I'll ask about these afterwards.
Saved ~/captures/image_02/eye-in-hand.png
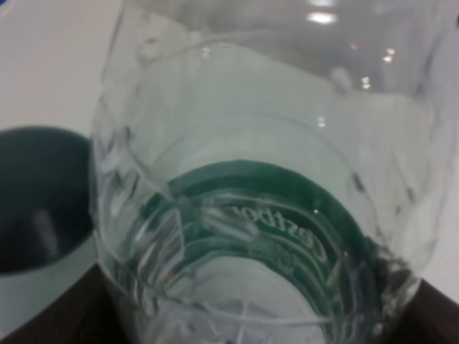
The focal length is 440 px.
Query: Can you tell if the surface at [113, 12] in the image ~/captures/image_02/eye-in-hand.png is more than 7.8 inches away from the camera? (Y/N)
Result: Y
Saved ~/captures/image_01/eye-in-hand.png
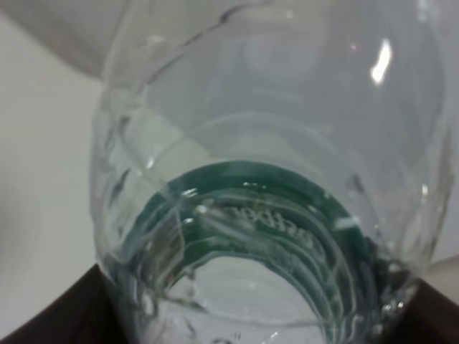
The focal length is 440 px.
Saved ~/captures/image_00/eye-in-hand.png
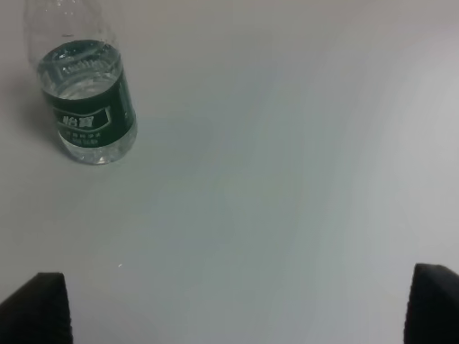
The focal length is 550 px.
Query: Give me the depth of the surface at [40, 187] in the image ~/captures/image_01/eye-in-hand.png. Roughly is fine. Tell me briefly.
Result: Maybe 12 inches.
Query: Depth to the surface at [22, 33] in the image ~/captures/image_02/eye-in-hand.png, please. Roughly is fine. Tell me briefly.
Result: Its depth is about 17 inches.
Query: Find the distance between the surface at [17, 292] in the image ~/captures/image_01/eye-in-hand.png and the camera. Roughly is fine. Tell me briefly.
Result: Close to 10 inches.
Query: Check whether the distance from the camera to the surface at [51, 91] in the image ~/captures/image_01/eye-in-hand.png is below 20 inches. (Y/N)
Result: Y
